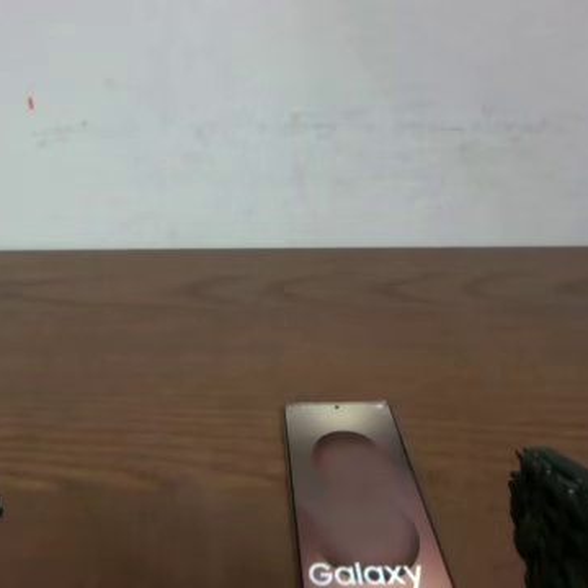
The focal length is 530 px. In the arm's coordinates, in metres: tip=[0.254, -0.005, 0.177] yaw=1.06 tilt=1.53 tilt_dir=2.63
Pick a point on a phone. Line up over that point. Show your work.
Phone: pixel (368, 541)
Spot straight below the gripper: below the image
Error right in the image ≈ 0.073 m
Error up in the image ≈ 0.119 m
Image right, in the arm's axes = (cos(yaw), sin(yaw)) = (cos(1.06), sin(1.06)) = (0.489, 0.872)
Image up, in the arm's axes = (-sin(yaw), cos(yaw)) = (-0.872, 0.489)
Move = error right * image right + error up * image up = 0.073 * (0.489, 0.872) + 0.119 * (-0.872, 0.489) = (-0.068, 0.122) m
New position = tip + move = (0.254, -0.005) + (-0.068, 0.122) = (0.186, 0.117) m
Length of the move = sqrt((-0.068)^2 + 0.122^2) = 0.140 m
Lined up to begin with (within 0.02 m)? 0.140 >= 0.02, so no
